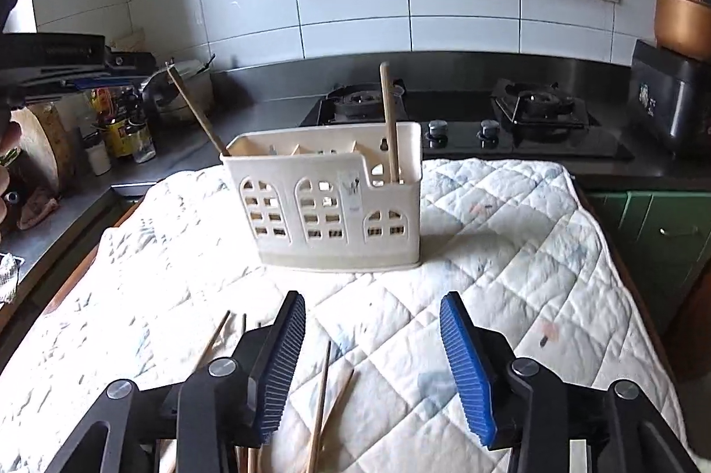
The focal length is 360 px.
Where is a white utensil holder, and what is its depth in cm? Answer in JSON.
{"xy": [317, 200], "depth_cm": 34.2}
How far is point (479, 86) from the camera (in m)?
1.00
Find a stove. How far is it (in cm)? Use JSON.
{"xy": [514, 121], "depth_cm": 75.4}
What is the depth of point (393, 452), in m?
0.22
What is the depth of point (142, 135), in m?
0.79
